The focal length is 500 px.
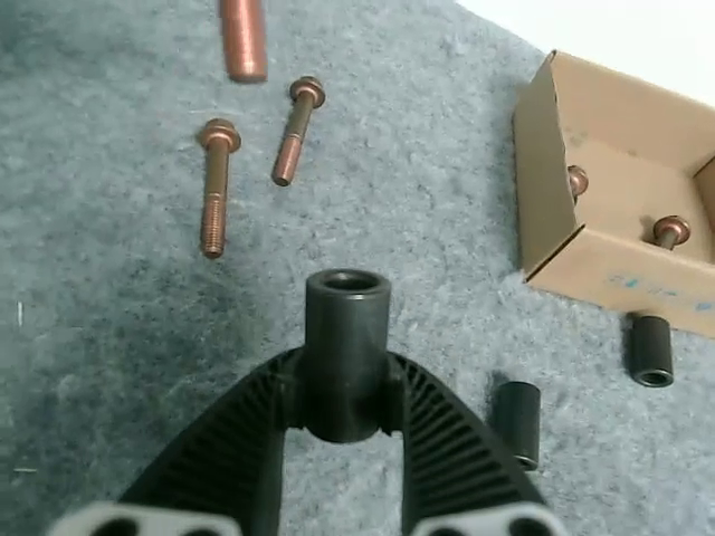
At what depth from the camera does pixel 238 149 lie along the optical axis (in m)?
0.266

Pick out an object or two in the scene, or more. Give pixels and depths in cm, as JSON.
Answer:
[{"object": "box wall", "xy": [544, 180], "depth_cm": 28.1}, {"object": "black sleeve", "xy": [349, 336], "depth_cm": 10.6}]

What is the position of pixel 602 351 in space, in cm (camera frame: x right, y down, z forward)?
(12.2, 4.3, 26.6)

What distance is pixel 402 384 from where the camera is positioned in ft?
0.364

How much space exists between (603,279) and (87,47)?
30.1 centimetres

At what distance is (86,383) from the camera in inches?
7.19

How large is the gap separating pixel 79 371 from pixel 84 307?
2.6 centimetres

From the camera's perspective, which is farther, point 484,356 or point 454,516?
point 484,356

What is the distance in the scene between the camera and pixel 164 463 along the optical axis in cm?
8.3

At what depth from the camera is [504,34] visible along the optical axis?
0.431 m

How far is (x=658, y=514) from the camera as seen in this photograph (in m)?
0.223

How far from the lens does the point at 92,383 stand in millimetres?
183

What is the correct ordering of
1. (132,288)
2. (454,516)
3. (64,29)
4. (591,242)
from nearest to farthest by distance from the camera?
(454,516) < (132,288) < (591,242) < (64,29)

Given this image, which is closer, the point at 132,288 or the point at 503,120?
the point at 132,288

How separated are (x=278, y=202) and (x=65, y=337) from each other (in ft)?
0.367

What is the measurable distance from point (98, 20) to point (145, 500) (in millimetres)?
300

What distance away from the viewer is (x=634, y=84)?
0.335 metres

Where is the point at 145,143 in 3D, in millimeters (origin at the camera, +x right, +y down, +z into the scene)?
(-111, -62, 249)
